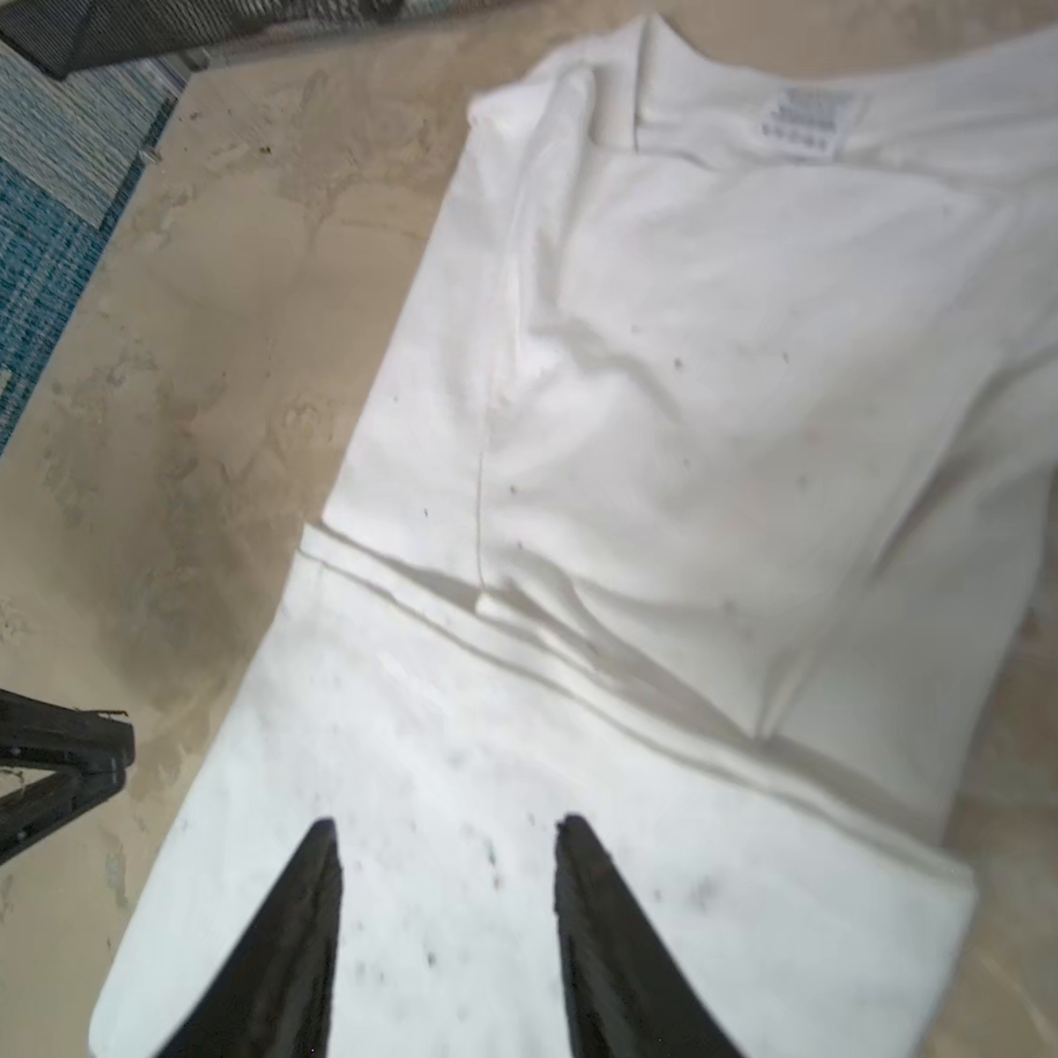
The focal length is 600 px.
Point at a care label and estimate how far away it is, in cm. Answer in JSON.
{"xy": [806, 115], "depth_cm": 21.2}
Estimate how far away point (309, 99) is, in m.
0.39
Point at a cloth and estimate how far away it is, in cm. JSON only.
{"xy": [777, 321], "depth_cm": 19.6}
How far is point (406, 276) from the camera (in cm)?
29.3
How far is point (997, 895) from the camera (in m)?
0.14
